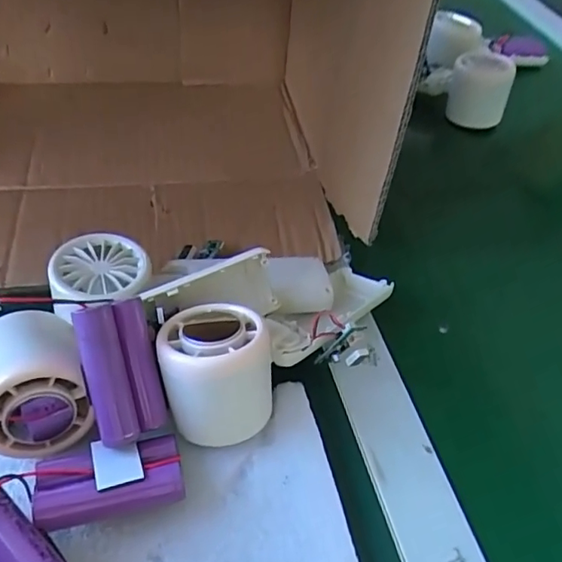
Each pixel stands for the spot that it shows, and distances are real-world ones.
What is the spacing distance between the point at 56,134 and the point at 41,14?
114mm

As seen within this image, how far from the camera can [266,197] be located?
485mm

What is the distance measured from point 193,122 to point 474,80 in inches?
11.01

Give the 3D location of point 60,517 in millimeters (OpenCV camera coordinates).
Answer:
(-97, 105, 239)

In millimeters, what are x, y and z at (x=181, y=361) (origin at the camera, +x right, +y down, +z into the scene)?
(-47, 38, 256)

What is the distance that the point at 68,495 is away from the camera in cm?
24.3

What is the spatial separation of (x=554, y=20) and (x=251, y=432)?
0.617 m

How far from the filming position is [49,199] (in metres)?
0.435

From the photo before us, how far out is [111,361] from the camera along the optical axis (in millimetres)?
254

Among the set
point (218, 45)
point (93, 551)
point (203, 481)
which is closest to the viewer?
point (93, 551)

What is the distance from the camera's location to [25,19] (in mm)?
548

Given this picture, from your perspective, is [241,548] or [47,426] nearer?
[241,548]

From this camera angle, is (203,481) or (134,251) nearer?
(203,481)

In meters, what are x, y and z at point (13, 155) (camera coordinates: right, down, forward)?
(-0.277, -0.130, 0.573)

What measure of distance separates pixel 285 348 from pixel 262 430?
46mm

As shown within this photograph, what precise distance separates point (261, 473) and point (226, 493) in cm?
2.0

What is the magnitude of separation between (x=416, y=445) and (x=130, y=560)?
0.162 meters

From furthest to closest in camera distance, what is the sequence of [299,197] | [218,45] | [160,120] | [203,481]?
[218,45], [160,120], [299,197], [203,481]

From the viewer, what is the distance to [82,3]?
55.3 cm

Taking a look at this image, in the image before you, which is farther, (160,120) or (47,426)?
(160,120)

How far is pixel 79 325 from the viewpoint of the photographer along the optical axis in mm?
246

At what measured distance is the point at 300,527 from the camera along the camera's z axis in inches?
10.21

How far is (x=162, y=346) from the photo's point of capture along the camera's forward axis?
0.264m
